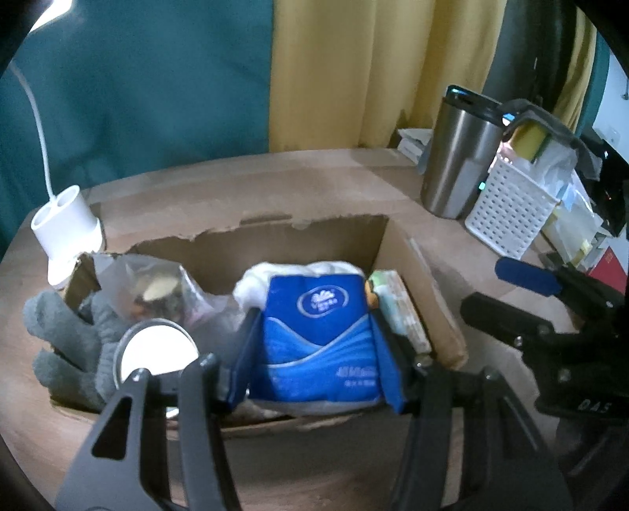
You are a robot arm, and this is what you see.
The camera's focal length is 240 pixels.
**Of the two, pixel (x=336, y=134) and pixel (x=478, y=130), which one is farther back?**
Pixel (x=336, y=134)

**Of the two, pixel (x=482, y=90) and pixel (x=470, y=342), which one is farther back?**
Pixel (x=482, y=90)

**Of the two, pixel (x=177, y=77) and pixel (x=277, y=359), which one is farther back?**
Pixel (x=177, y=77)

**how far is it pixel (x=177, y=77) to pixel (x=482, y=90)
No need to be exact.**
Approx. 23in

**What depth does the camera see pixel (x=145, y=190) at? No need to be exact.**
Approx. 12in

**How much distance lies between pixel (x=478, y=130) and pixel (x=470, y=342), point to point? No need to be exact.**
Approx. 9in

